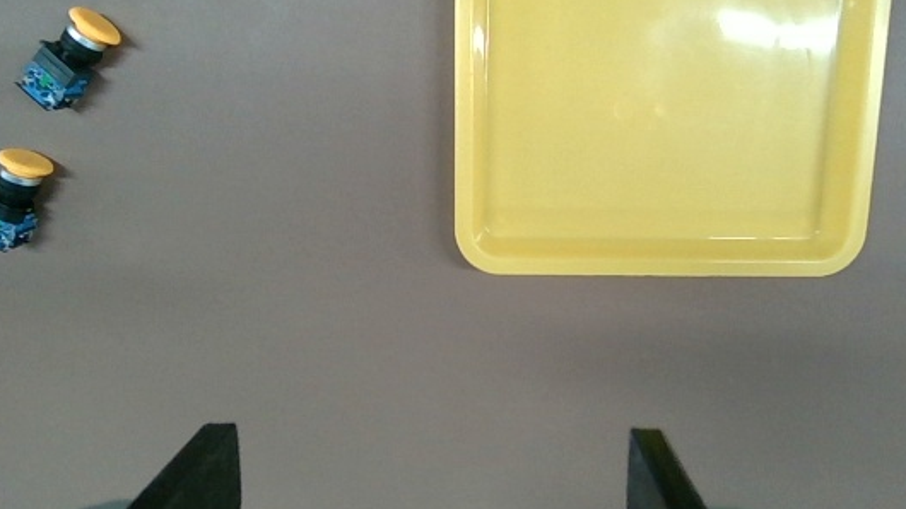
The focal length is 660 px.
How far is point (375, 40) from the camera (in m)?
0.532
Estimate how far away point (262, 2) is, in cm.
52.8
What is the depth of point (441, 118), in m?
0.543
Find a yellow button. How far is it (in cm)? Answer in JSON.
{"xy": [88, 19], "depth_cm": 50.6}
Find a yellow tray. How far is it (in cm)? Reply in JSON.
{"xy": [669, 94], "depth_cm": 54.0}
